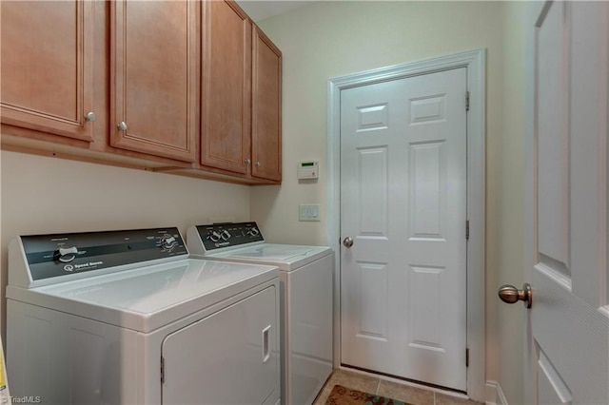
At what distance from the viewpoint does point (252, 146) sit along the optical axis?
6.21ft

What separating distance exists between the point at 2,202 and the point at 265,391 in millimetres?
1273

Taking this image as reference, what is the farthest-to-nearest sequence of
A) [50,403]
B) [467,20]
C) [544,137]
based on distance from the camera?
[467,20] > [50,403] > [544,137]

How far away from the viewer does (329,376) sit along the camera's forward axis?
194 cm

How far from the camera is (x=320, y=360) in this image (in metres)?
1.77

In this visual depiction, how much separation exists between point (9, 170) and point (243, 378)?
46.9 inches

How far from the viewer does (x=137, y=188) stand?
1.49m

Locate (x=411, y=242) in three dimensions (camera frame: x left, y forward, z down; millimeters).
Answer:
(-739, 1881, 279)

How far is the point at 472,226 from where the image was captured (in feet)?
5.63

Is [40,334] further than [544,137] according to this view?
Yes

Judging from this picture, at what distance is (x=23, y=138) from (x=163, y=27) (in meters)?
0.75

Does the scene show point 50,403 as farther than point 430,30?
No

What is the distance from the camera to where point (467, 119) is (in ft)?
5.74

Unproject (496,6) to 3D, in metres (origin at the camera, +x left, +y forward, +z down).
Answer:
(-1.19, 1.70, -1.22)

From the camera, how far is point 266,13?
2.32m

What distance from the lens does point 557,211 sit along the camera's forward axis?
0.61 meters

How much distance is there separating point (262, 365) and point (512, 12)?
2.16 metres

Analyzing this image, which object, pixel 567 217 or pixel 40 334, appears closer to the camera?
pixel 567 217

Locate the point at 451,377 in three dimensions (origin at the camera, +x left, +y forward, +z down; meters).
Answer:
(-0.96, 1.77, 1.14)

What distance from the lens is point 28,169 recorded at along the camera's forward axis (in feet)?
3.55

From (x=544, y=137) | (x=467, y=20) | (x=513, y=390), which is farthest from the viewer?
(x=467, y=20)

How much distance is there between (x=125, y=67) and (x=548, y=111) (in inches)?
55.2

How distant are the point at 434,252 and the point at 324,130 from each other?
1191 millimetres
